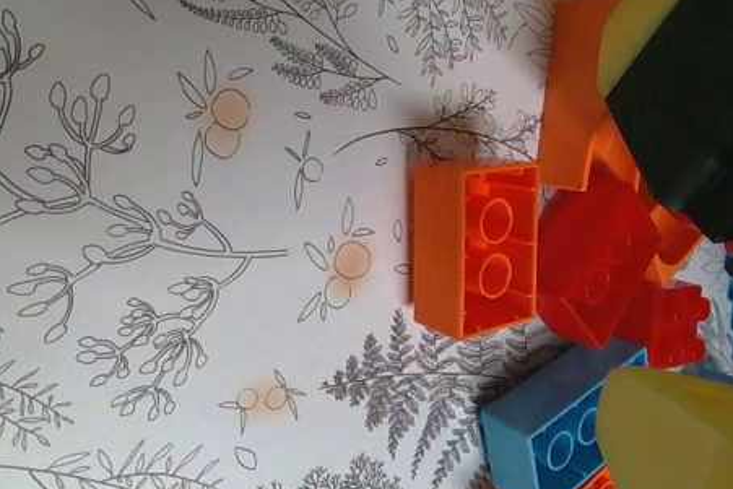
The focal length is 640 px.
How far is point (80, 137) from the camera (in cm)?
14.1
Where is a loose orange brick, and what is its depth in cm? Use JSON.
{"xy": [475, 249], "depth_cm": 18.3}
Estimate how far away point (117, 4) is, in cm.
14.2
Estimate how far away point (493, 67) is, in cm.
20.4
